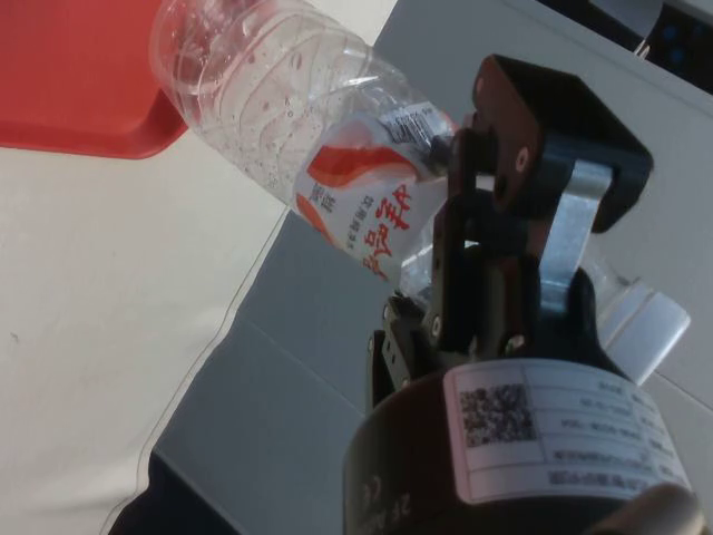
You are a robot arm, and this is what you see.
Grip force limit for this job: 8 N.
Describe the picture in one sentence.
A black robotic gripper holds a clear plastic bottle with a red and white label above a grey floor, beside a white surface with a red object on it.
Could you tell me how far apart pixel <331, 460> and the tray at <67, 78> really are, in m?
About 1.027 m.
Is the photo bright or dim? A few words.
Fairly dim, slightly hazy
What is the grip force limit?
The grip force limit is 8 N.
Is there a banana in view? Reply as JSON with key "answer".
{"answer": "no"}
